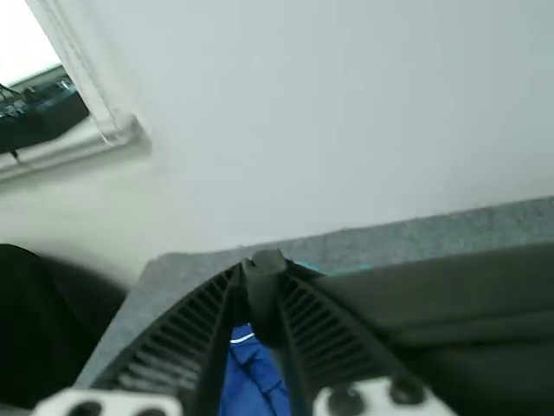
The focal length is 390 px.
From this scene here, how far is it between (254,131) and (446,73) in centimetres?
25.3

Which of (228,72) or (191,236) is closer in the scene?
(228,72)

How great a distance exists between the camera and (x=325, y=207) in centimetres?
60.9

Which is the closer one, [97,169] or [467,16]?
[467,16]

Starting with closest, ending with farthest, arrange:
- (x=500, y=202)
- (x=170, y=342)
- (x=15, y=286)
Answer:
(x=170, y=342) < (x=500, y=202) < (x=15, y=286)

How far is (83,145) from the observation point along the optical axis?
581 mm

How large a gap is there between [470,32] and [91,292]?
2.682 feet

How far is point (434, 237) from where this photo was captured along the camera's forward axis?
1.815 ft

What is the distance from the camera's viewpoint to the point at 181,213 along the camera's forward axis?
2.183ft

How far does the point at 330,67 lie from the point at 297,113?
0.074 meters

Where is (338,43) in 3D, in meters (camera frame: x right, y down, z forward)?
(0.075, -0.198, 0.470)

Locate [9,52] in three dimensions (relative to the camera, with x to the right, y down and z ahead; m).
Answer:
(-0.407, -0.239, 0.594)

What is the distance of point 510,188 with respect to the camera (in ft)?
1.758

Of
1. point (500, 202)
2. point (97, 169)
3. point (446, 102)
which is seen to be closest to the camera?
point (446, 102)

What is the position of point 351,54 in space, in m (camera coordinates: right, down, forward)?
(0.091, -0.188, 0.475)

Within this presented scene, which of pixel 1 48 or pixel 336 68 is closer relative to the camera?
pixel 336 68

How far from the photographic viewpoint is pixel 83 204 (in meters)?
0.687

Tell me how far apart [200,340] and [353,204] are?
20.49 inches

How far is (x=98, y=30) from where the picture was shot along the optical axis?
1.667 ft

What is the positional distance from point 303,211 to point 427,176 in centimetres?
18.9

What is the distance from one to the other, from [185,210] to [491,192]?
1.528ft

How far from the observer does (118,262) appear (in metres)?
0.764

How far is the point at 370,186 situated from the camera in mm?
573
